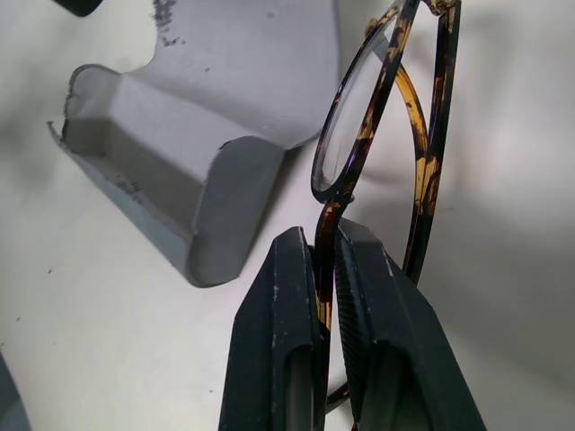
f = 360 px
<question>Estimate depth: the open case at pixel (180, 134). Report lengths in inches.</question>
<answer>7 inches</answer>
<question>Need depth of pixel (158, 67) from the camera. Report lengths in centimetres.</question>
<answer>22 centimetres</answer>
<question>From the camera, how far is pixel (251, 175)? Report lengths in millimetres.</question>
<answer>133 millimetres</answer>
